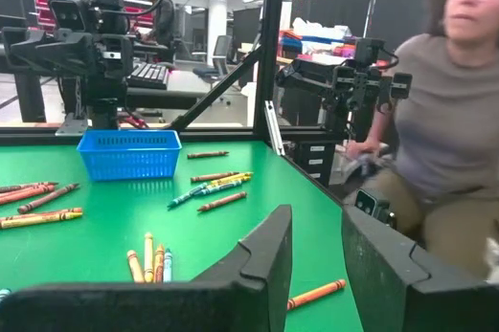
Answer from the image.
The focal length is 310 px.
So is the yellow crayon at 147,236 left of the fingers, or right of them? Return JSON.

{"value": "left"}

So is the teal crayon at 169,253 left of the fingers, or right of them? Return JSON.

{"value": "left"}

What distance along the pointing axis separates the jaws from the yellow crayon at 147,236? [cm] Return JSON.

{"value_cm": 21.7}

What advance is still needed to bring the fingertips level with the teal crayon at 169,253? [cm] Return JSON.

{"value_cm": 19.4}

